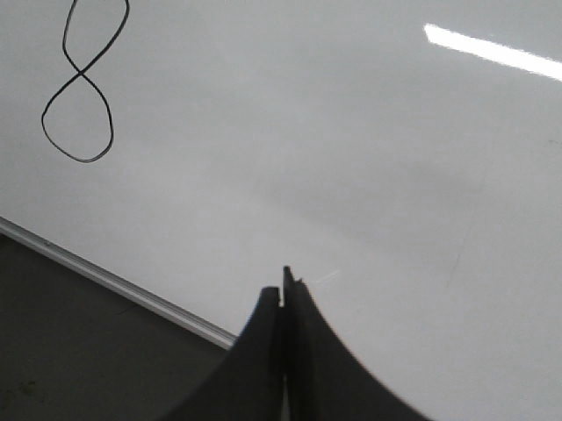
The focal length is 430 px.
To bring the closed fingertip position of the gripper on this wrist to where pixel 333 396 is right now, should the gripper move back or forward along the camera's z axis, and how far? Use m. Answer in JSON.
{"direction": "back", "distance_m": 0.050}

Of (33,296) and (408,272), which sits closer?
(408,272)

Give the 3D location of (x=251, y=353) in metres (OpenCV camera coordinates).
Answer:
(-0.005, 0.028, 0.080)

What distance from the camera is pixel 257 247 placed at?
361mm

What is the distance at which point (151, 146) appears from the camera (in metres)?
0.369

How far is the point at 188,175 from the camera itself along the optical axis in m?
0.365

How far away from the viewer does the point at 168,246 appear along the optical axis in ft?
1.301

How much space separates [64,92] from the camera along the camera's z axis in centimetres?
38.6

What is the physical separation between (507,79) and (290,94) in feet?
0.454

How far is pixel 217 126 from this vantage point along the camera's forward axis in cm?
34.1

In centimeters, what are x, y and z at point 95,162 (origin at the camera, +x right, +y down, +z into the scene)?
(-16.7, -3.4, 39.7)

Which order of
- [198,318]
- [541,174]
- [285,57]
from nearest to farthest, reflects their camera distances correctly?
[541,174] → [285,57] → [198,318]

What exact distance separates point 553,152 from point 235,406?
27.2 centimetres

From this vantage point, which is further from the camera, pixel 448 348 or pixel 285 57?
pixel 448 348

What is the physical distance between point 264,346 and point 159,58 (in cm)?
30.9

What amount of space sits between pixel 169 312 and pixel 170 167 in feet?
0.486

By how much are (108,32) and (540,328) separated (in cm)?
39.1

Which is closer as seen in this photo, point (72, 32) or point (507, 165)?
point (507, 165)

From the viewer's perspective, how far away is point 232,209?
358 millimetres

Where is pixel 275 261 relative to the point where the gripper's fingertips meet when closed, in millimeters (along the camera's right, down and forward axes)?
(-5, 19, 242)

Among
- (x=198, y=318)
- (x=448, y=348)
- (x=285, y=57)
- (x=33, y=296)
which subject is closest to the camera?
(x=285, y=57)

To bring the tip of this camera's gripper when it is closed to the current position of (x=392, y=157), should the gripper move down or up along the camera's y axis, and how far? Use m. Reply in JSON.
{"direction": "up", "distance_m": 0.062}

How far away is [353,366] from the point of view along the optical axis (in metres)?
0.075

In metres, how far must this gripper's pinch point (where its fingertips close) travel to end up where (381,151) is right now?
0.207

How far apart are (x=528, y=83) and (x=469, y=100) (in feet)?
0.107

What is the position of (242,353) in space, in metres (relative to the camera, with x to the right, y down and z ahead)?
(-0.007, 0.028, 0.081)

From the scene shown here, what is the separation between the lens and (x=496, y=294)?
0.989ft
